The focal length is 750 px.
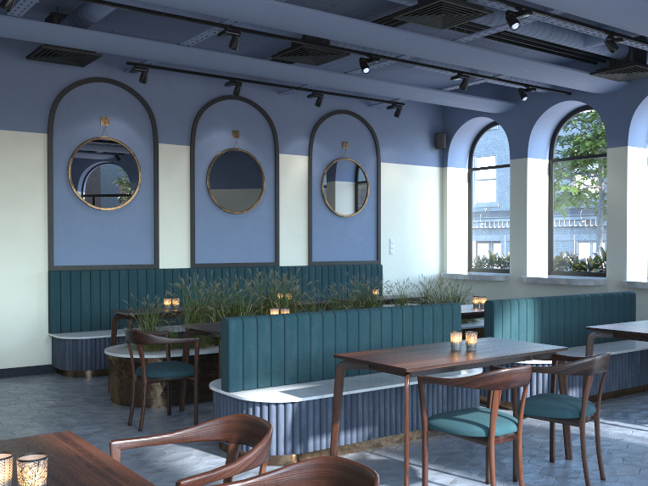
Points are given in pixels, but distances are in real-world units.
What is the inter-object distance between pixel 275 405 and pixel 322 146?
6.33m

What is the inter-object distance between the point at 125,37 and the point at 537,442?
17.5 feet

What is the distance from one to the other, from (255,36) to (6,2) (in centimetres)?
349

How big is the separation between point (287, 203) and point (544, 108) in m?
3.81

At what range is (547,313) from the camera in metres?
6.96

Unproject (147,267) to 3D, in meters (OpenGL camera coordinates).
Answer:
(-2.13, -0.30, -9.17)

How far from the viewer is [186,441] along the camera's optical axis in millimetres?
2901

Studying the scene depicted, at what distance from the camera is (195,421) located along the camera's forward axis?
5.95 metres

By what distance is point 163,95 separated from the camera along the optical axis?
9.32m

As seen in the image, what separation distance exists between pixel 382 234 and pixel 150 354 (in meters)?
5.32

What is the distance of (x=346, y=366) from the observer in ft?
15.4

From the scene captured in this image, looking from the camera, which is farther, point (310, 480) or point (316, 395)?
point (316, 395)

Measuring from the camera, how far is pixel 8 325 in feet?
27.2

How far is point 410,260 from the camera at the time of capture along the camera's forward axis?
11.7m

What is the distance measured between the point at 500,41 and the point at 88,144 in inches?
193

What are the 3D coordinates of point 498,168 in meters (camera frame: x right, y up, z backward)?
(2.73, 1.17, -11.72)

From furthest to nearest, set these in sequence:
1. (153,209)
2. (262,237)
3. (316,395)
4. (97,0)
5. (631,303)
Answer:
(262,237) → (153,209) → (631,303) → (97,0) → (316,395)

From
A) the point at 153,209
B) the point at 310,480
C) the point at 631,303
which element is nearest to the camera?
the point at 310,480

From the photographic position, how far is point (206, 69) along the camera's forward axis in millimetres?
9659

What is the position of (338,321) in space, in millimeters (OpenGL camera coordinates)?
(111, -579, -5567)

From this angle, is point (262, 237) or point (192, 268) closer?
point (192, 268)

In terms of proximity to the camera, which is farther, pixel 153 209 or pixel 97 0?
pixel 153 209

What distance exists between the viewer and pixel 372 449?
5.25 meters
